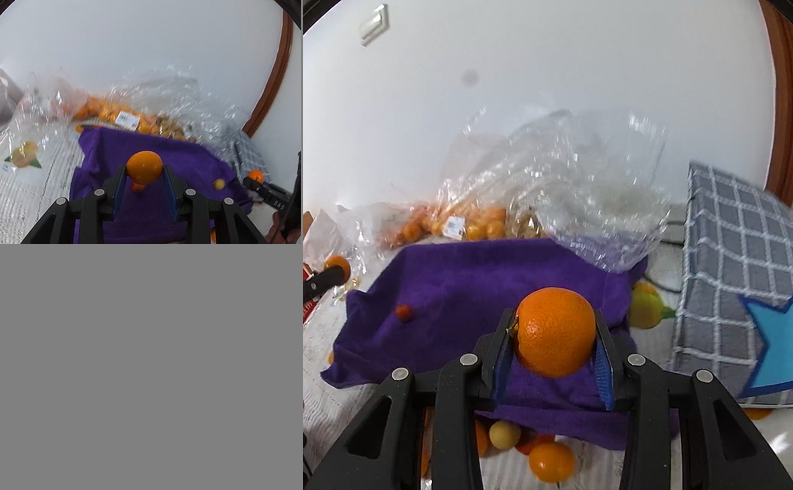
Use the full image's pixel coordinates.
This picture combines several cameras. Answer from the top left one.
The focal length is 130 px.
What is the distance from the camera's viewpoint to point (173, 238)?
106 mm

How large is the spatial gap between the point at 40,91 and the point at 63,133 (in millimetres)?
114

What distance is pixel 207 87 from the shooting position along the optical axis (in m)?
0.441

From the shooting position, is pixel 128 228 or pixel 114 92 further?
pixel 114 92

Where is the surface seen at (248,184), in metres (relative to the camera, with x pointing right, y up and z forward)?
(0.178, -0.104, 0.161)

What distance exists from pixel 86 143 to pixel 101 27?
12.32 inches

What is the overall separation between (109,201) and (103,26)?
1.288 feet

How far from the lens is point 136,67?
0.358m

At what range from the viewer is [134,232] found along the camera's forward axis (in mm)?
121

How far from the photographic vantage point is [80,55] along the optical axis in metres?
0.303

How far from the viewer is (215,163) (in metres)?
0.313

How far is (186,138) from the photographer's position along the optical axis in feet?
1.154

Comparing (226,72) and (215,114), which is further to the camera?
(226,72)

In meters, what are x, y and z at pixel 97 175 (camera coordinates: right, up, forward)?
(-0.070, -0.070, 0.151)

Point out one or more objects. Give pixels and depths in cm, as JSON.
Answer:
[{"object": "purple cloth", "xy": [138, 220], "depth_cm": 14.0}]

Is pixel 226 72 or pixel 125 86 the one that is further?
pixel 226 72

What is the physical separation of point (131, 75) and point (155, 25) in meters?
0.172

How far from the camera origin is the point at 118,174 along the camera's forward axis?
95 mm
